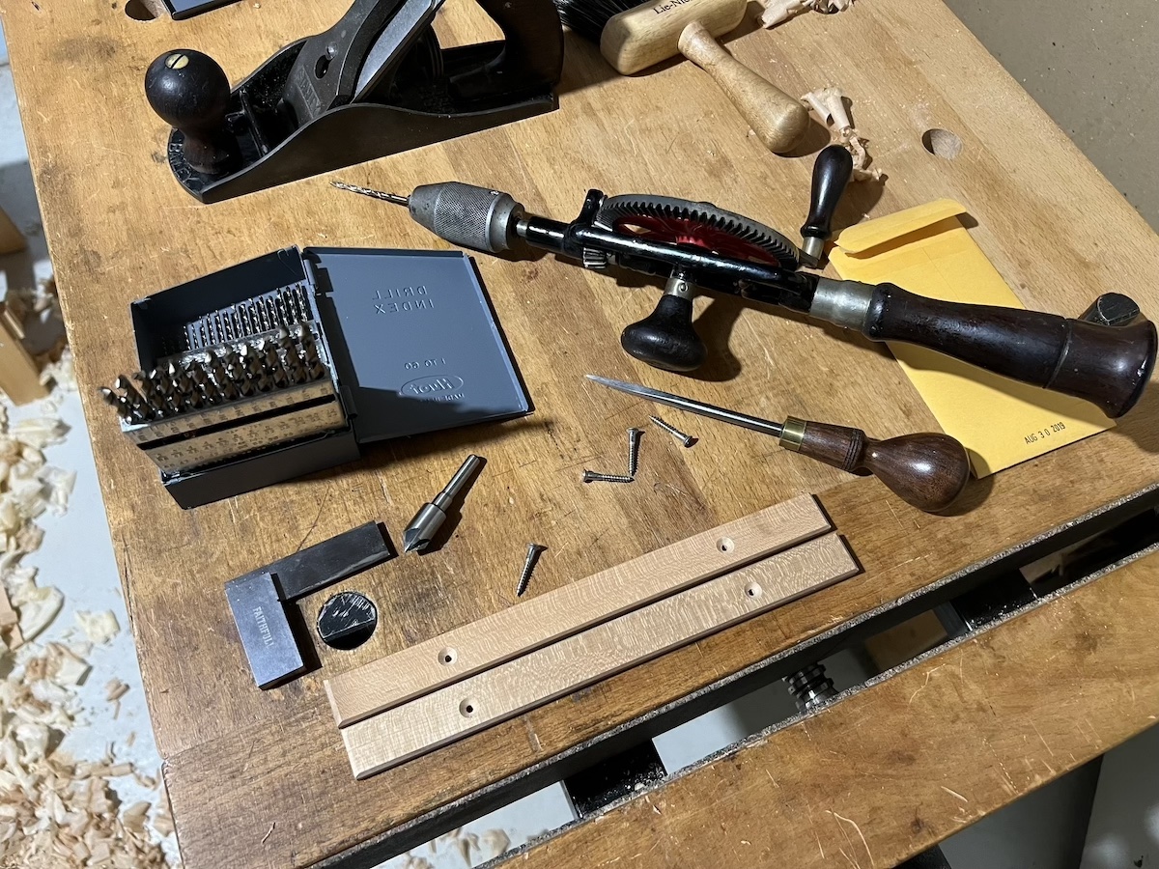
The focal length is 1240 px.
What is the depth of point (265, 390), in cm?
49.9
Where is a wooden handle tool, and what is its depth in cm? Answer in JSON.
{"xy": [848, 447], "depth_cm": 55.2}
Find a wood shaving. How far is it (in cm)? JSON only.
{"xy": [842, 128], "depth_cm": 65.1}
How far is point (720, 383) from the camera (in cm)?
58.9
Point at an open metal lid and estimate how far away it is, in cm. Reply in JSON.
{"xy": [413, 341], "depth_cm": 58.0}
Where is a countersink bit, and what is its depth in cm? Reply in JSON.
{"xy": [437, 508], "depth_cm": 54.4}
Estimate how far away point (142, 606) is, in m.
0.526
